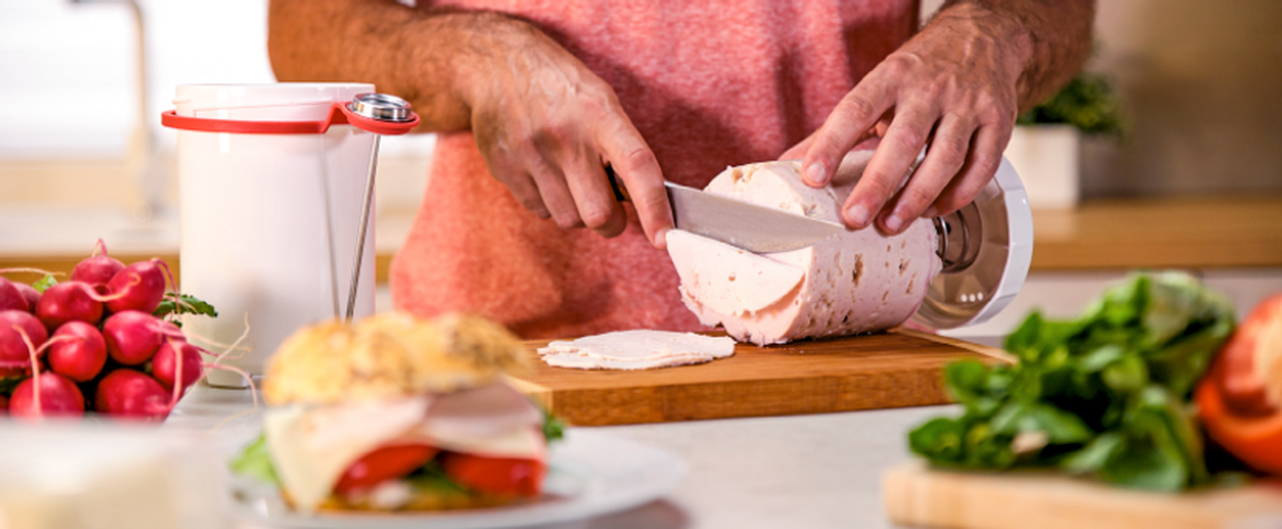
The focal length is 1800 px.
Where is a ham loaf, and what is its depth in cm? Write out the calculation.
Position in the image: (819, 269)
Opposite edges: (668, 251), (931, 279)
Apparent span = √((931 − 668)² + (279 − 251)²) = 264 px
Real span ≈ 15.0 cm
Depth = focal length × real span ÷ apparent span = 1800 × 15.0 ÷ 264 = 102.3 cm
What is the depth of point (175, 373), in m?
0.789
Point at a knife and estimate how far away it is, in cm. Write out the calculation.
Position in the image: (739, 220)
Opposite edges: (612, 186), (841, 232)
Apparent span = √((841 − 612)² + (232 − 186)²) = 234 px
Real span ≈ 13.1 cm
Depth = focal length × real span ÷ apparent span = 1800 × 13.1 ÷ 234 = 100.8 cm
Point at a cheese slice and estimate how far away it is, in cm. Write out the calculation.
Position in the image: (397, 423)
Opposite edges: (270, 450), (539, 413)
Apparent span = √((539 − 270)² + (450 − 413)²) = 272 px
Real span ≈ 9.8 cm
Depth = focal length × real span ÷ apparent span = 1800 × 9.8 ÷ 272 = 64.9 cm
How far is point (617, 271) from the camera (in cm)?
118.7
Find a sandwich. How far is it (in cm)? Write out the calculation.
Position in the image: (400, 418)
Opposite edges: (263, 418), (551, 418)
Apparent span = 551 − 263 = 288 px
Real span ≈ 10.4 cm
Depth = focal length × real span ÷ apparent span = 1800 × 10.4 ÷ 288 = 65.0 cm
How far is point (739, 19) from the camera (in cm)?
117.8
